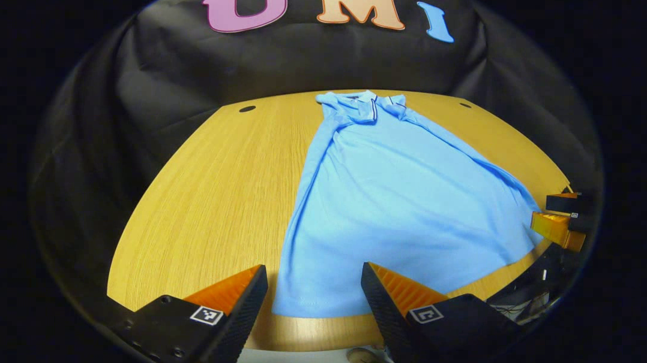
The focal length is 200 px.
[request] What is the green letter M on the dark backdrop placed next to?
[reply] The letter M is not green but orange or peach, and it sits between a U and an I.
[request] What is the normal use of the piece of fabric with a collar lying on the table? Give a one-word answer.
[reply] Clothing
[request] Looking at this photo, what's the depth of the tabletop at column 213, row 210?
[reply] 8.2 inches
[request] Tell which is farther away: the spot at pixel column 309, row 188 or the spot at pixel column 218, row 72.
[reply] the spot at pixel column 218, row 72
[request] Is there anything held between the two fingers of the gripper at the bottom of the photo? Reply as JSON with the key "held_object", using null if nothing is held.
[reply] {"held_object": null}
